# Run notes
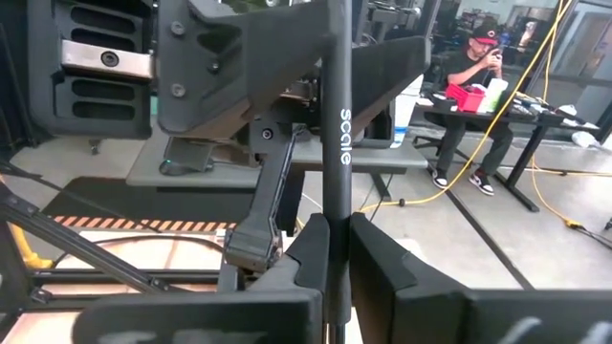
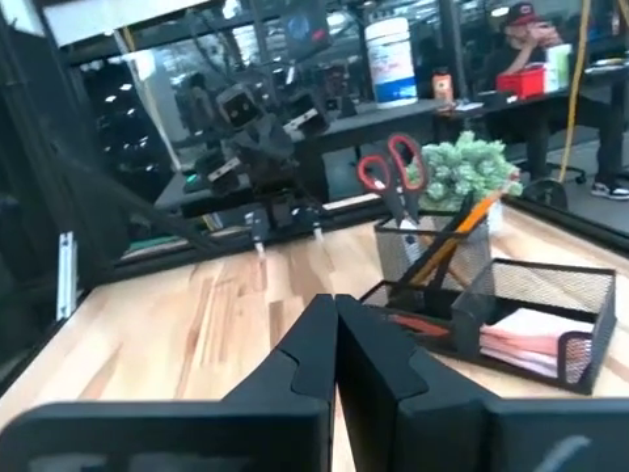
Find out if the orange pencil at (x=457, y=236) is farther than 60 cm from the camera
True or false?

false

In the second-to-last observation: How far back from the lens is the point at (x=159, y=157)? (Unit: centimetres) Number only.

81

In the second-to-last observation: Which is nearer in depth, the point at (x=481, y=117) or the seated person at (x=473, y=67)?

point at (x=481, y=117)

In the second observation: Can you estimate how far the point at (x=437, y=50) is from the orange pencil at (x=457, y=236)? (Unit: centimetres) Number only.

349

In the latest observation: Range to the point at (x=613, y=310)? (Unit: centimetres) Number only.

37

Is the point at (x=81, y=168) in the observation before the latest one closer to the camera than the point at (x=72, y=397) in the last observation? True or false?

false

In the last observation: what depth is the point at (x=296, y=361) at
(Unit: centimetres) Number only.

7

